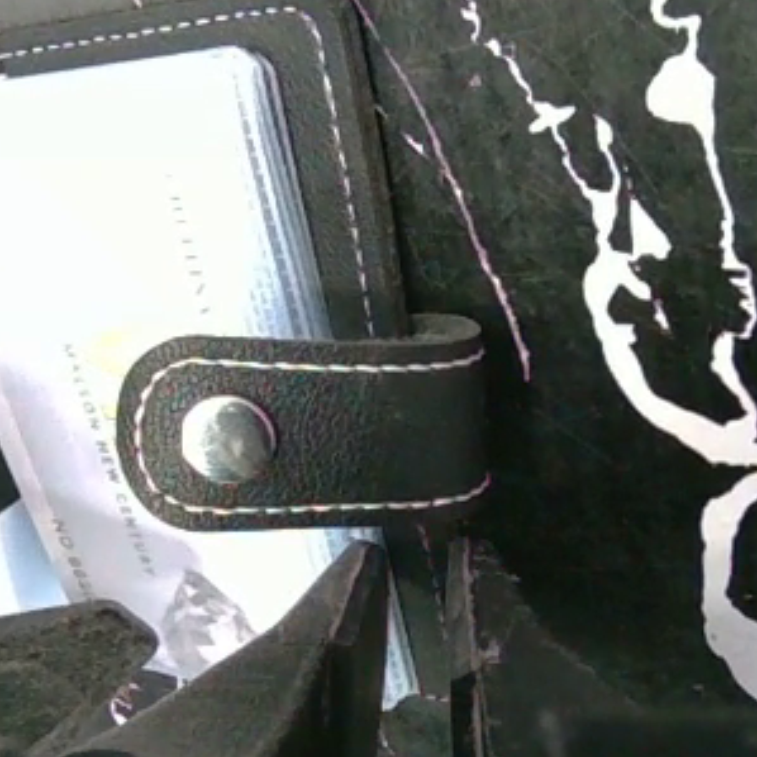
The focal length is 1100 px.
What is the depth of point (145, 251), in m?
0.141
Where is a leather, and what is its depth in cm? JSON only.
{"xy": [373, 398], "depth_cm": 11.6}
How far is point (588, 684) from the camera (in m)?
0.096
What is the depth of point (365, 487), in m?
0.119
